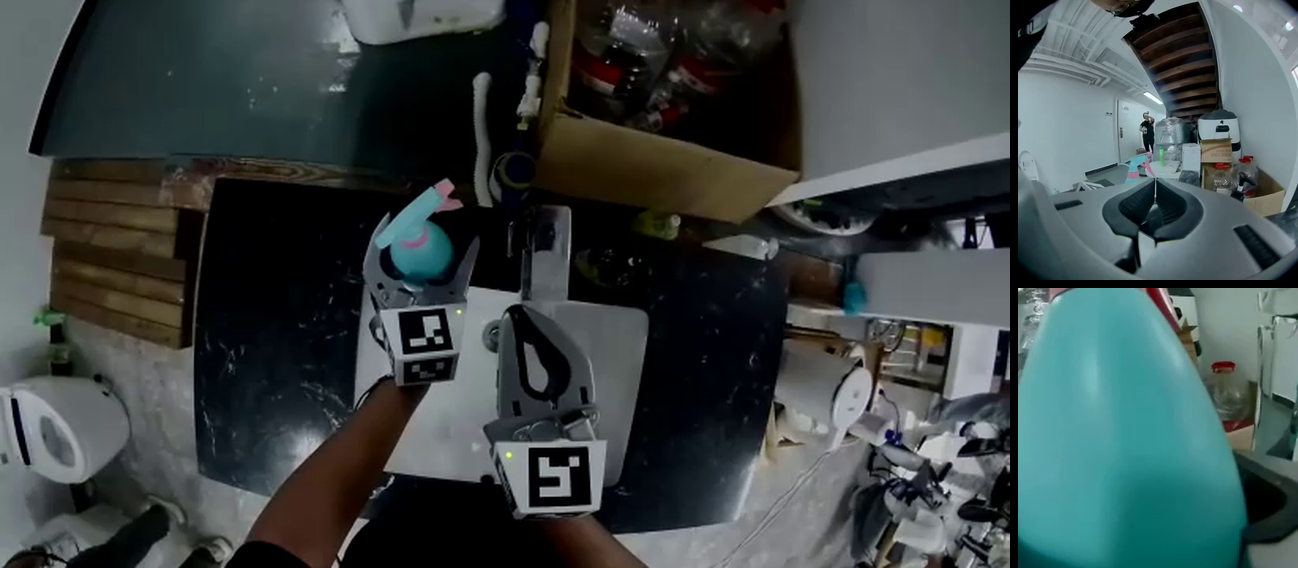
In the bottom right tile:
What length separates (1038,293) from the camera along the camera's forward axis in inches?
27.68

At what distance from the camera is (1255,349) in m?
0.80

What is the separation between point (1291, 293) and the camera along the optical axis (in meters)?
0.09

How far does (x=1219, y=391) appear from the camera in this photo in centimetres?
84.1

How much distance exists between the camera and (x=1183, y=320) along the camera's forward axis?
0.94 m

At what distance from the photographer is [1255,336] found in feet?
2.53

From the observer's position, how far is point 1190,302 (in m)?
0.94

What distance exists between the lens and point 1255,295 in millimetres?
675
